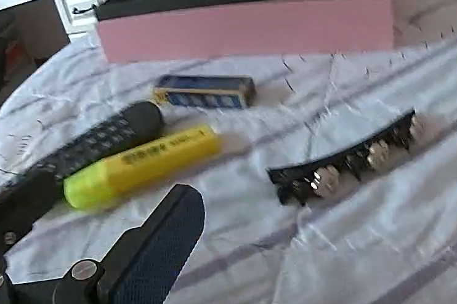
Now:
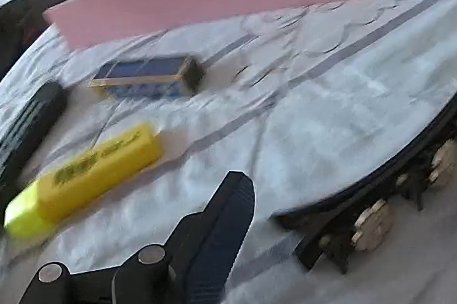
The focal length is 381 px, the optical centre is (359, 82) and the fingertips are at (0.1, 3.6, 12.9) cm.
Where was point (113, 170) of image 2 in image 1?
[182, 155]
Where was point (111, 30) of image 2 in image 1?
[155, 52]
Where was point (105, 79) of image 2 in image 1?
[168, 88]
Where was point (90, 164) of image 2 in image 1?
[160, 150]
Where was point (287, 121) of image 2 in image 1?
[331, 129]
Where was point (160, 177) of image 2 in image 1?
[229, 162]
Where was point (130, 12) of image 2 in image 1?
[175, 39]
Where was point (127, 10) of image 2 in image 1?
[172, 37]
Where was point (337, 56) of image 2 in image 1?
[363, 90]
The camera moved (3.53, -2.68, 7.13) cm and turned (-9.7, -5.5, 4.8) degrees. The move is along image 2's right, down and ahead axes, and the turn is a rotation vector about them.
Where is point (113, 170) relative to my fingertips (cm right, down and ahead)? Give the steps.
Match in image 1: (182, 155)
Lens distortion: too large to triangulate
Depth by eye ≈ 14.3 cm
Right of the camera ≈ -11.1 cm
Down from the camera ≈ 4.0 cm
From the fingertips = (right, down, depth) - fingertips = (-11.1, 4.0, 14.3) - (0.1, 3.6, 12.9) = (-11.2, 0.4, 1.4) cm
Between the fingers? no
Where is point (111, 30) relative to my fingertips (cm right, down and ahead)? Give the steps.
Match in image 1: (155, 52)
Lens distortion: too large to triangulate
Depth by eye ≈ 24.5 cm
Right of the camera ≈ -19.0 cm
Down from the camera ≈ -4.0 cm
From the fingertips = (right, down, depth) - fingertips = (-19.0, -4.0, 24.5) - (0.1, 3.6, 12.9) = (-19.1, -7.6, 11.6) cm
Between the fingers? no
